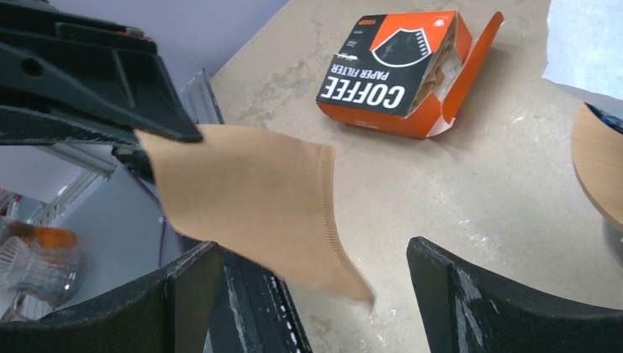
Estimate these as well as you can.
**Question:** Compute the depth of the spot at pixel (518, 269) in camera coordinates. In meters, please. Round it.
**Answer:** 0.30 meters

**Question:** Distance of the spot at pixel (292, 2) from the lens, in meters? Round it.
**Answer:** 0.65 meters

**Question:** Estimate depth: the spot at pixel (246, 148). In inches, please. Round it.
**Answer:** 7 inches

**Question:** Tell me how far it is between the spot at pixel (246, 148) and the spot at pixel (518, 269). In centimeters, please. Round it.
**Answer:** 25 centimeters

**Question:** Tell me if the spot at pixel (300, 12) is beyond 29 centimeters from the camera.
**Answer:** Yes

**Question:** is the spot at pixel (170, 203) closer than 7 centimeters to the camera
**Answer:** No

